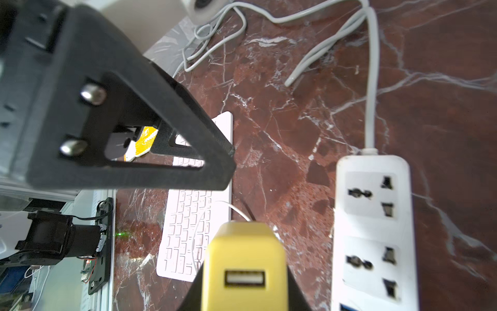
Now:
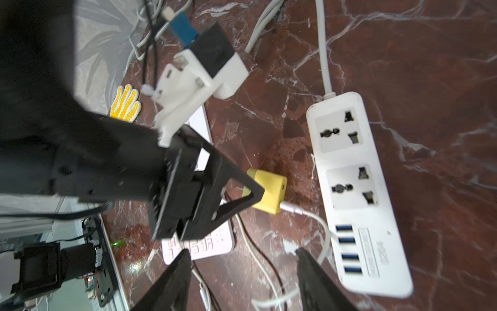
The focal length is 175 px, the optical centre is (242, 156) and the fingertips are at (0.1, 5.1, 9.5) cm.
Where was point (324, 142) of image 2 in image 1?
[351, 202]
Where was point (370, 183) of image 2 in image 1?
[396, 271]
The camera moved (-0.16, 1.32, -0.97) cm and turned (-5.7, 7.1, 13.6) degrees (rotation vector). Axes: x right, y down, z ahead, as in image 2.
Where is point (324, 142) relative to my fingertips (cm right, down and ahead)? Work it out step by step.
Match in image 1: (351, 202)
Lens distortion: small, but non-square pixels can throw off triangulation
Depth ≈ 16.7 cm
Right of the camera ≈ 7.9 cm
Down from the camera ≈ -1.2 cm
Offset = (right, down, depth) - fingertips = (7.9, -1.2, 16.7) - (0.1, 5.1, 9.5) = (7.8, -6.3, 7.2) cm
If I closed now, would that point be between the fingertips? no
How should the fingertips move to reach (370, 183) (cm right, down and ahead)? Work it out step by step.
Match in image 1: (396, 271)
Lens distortion: small, but non-square pixels can throw off triangulation
Depth ≈ 14.5 cm
Right of the camera = (x - centre x) · depth / focal length = (370 - 242) · 14.5 / 175 = 10.6 cm
Down from the camera = (y - centre y) · depth / focal length = (183 - 156) · 14.5 / 175 = 2.2 cm
Offset = (right, down, depth) - fingertips = (10.6, 2.2, 14.5) - (0.1, 5.1, 9.5) = (10.5, -2.9, 5.0) cm
If I closed now, would that point be between the fingertips? no
